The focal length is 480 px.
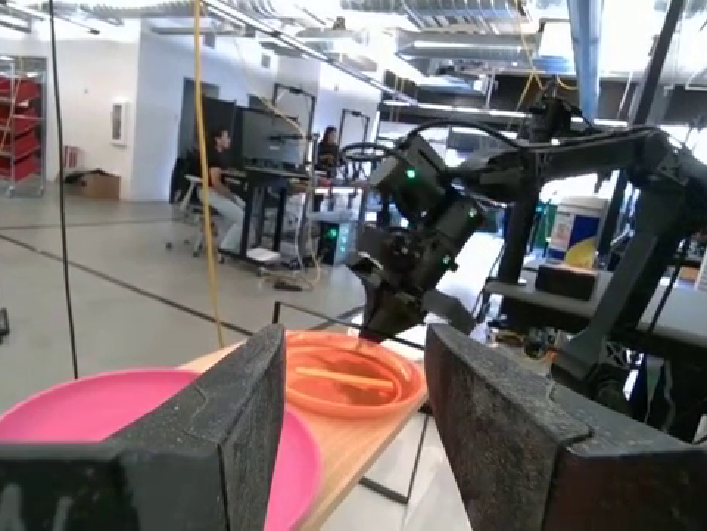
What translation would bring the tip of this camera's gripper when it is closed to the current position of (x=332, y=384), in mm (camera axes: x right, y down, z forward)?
(-22, 92, 340)

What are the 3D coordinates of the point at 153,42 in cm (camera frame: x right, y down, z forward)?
(-253.1, -282.5, 582.7)

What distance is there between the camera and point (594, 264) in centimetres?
113.8

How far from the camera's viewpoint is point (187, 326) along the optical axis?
2.98 metres

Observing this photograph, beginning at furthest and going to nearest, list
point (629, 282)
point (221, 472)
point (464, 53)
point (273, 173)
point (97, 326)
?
point (464, 53), point (273, 173), point (97, 326), point (629, 282), point (221, 472)

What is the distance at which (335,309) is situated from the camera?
3.75 meters

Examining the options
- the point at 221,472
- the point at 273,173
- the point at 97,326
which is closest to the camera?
the point at 221,472

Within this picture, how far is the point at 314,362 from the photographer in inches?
18.73

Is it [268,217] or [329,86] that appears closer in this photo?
[268,217]

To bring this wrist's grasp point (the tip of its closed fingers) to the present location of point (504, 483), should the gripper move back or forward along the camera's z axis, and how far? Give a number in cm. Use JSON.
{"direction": "back", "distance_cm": 3.7}

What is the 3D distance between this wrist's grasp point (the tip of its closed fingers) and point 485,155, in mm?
475

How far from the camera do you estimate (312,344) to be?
0.50 meters

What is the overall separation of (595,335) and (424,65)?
17.772 feet

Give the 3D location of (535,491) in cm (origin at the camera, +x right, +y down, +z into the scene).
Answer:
(2.4, 3.0, 6.5)

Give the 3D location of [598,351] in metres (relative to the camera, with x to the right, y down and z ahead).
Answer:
(0.310, 0.110, 0.630)

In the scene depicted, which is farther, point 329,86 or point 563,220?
point 329,86

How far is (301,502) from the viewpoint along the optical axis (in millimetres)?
279

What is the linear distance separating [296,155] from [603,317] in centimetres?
431.8

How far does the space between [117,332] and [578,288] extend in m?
2.57

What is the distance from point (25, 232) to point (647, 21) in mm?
6111

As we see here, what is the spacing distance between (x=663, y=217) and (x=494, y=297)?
0.50m

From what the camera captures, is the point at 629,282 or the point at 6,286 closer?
the point at 629,282

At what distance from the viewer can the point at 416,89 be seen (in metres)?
5.57

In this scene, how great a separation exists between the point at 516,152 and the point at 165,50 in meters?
6.57

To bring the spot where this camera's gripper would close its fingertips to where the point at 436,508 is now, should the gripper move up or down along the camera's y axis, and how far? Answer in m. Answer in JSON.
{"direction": "down", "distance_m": 0.250}

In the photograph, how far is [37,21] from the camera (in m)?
5.45

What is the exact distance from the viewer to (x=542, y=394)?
7.2cm
